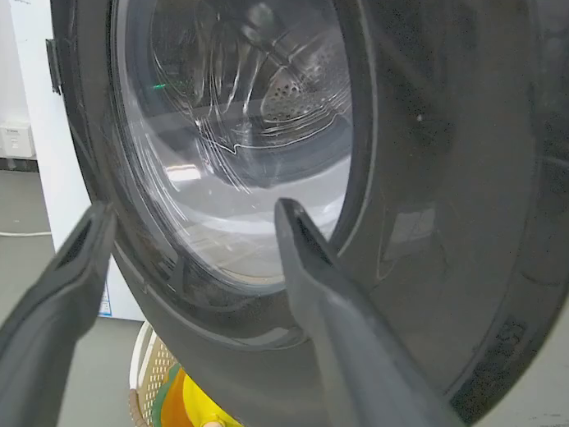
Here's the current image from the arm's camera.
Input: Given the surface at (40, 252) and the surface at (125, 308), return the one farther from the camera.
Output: surface at (40, 252)
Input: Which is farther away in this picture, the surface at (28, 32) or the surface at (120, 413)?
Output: surface at (120, 413)
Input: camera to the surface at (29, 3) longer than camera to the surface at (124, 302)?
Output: No
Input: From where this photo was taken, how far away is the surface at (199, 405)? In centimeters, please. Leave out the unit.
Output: 49.0
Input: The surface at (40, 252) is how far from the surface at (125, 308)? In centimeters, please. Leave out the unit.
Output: 32.9
